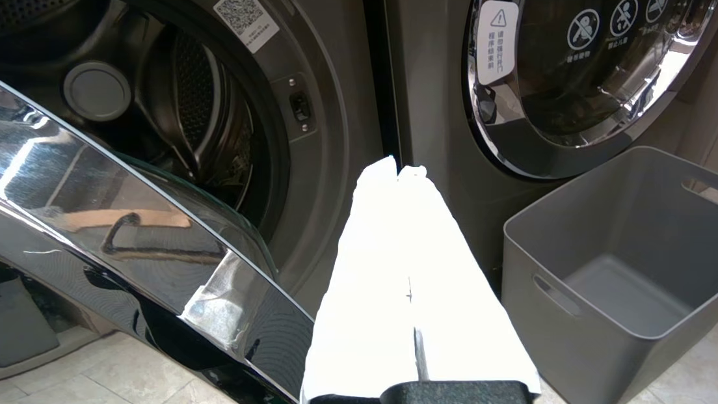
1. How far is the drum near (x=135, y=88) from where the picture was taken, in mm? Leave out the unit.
839
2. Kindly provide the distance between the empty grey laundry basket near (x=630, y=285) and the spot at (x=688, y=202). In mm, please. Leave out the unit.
234
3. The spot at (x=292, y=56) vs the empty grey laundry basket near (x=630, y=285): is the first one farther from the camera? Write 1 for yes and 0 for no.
0
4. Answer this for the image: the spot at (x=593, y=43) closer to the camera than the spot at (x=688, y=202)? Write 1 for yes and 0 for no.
1
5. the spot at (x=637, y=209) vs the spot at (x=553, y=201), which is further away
spot at (x=637, y=209)
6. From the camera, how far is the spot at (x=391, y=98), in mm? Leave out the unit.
553
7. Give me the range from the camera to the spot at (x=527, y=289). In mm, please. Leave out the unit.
675
